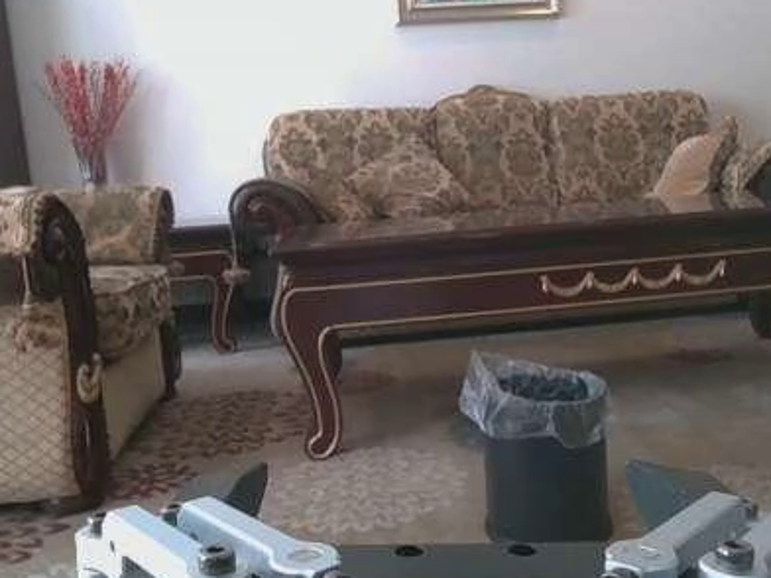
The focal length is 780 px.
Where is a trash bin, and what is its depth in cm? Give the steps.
Location: (537, 415)
Edges: (484, 448), (604, 443)
Size in pixels = √((604 - 484)² + (448 - 443)²) = 120 px
Real size ≈ 20.0 cm
Distance from the camera = focal length × real size / size in pixels = 780 × 20.0 / 120 = 130.0 cm
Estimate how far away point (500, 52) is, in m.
3.791
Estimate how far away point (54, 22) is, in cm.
357.0
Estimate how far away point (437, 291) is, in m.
1.809
